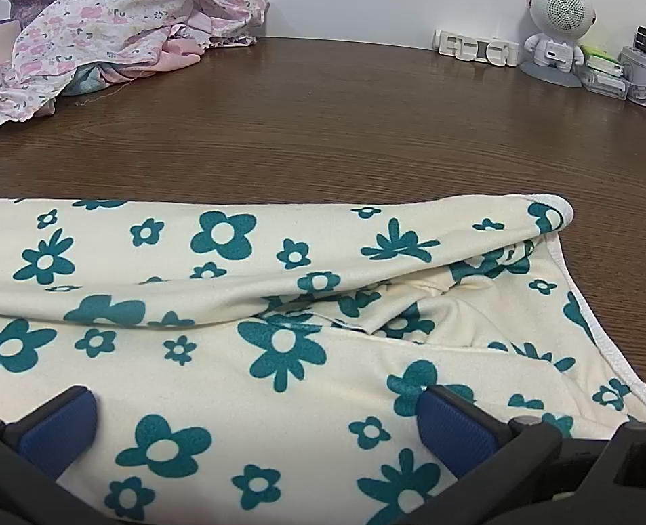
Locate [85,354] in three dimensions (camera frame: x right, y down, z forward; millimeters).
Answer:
(-80, 31, 157)

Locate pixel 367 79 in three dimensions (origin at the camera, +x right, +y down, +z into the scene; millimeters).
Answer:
(45, -173, 461)

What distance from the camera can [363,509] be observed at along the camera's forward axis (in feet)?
0.39

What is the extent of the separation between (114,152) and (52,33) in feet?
0.80

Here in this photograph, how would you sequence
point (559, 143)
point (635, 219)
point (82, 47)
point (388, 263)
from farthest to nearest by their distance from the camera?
point (82, 47), point (559, 143), point (635, 219), point (388, 263)

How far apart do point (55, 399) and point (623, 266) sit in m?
0.26

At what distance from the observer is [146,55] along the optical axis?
44.6 centimetres

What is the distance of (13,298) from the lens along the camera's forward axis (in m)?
0.17

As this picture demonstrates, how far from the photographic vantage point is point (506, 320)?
185 millimetres

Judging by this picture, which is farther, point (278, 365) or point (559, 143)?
point (559, 143)

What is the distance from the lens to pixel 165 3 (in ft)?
1.61

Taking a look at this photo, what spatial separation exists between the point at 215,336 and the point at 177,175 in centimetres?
14.8

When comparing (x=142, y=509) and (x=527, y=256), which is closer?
(x=142, y=509)

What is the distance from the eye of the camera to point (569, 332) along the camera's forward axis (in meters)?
0.18

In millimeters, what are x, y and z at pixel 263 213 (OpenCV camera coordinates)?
(-25, -21, 214)

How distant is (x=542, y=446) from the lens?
79 mm

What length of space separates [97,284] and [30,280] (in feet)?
0.11

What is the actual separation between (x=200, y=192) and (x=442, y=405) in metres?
0.20

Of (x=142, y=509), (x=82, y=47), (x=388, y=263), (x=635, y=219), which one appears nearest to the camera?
(x=142, y=509)

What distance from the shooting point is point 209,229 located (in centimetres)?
20.7

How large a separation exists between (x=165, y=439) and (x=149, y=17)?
0.49m

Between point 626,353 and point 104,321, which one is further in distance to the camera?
point 626,353

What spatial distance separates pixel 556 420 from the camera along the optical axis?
0.14 meters
